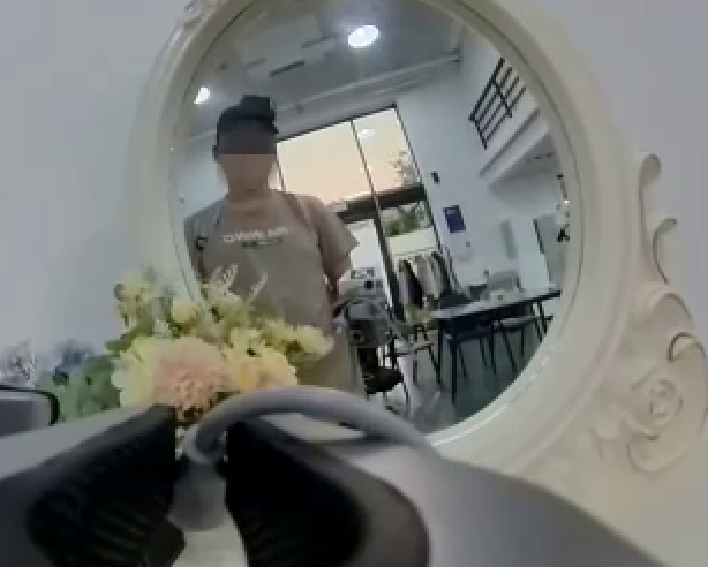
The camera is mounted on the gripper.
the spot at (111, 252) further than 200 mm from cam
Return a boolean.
True
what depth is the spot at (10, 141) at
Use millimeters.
444
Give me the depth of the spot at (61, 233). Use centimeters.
42.2
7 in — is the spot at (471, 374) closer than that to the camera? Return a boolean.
False
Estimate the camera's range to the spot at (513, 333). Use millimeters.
398
